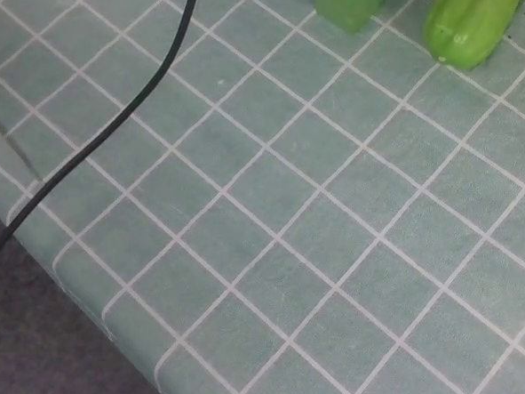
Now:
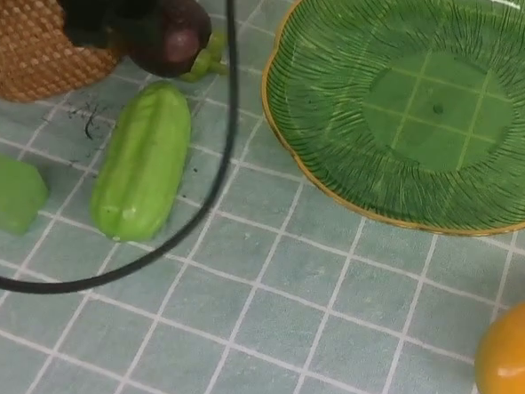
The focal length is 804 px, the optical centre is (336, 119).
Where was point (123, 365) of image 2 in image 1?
[423, 175]
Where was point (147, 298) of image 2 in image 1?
[456, 122]
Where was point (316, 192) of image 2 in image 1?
out of view
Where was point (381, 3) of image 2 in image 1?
out of view
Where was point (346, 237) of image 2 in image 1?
out of view
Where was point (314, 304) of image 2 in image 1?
out of view
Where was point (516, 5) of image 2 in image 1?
out of view
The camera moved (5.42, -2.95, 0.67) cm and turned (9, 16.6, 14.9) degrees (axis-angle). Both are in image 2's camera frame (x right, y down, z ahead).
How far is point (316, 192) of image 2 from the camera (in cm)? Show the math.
Same point in image 1: out of view, so can't triangulate
Estimated depth ≈ 54.8 cm
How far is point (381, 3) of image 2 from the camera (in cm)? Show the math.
Same point in image 1: out of view, so can't triangulate
Estimated depth ≈ 62.8 cm
